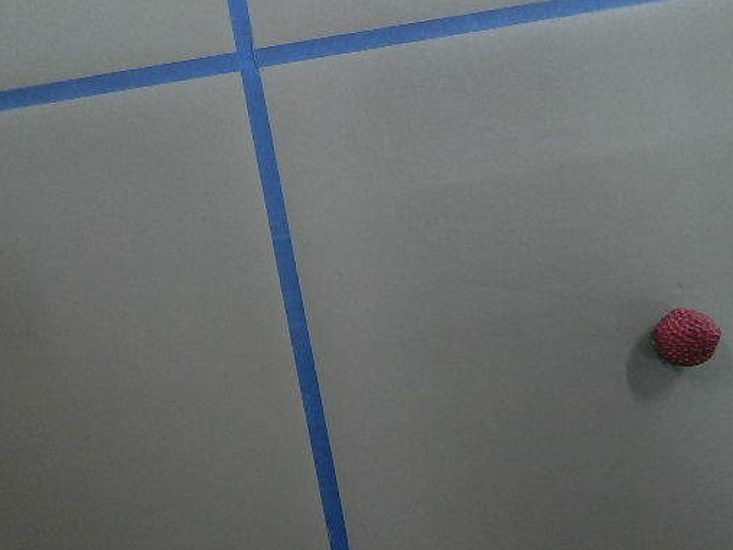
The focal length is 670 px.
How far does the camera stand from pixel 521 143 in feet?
1.17

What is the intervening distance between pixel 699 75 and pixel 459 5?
135mm

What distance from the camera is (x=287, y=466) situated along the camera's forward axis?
1.145 ft

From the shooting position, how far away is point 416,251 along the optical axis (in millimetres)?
354

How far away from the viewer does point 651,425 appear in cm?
36.3

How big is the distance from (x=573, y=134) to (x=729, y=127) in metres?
0.09

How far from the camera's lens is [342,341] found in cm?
35.1

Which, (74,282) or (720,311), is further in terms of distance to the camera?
(720,311)

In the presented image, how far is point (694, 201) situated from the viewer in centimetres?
36.5

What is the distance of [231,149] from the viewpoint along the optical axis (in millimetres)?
347

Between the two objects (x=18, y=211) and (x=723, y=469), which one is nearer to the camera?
(x=18, y=211)

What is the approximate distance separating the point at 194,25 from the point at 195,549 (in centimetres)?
27.1

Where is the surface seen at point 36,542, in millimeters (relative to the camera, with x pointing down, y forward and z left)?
(137, 340, 169)

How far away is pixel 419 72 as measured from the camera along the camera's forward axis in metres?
0.35

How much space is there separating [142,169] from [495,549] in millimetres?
272

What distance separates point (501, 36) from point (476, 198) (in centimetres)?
8.6

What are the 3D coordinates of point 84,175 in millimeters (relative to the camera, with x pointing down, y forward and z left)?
(-51, 342, 144)

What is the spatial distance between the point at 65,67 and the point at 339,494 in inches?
10.30

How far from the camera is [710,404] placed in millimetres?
365

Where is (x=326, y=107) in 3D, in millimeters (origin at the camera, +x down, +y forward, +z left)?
(-87, 351, 21)
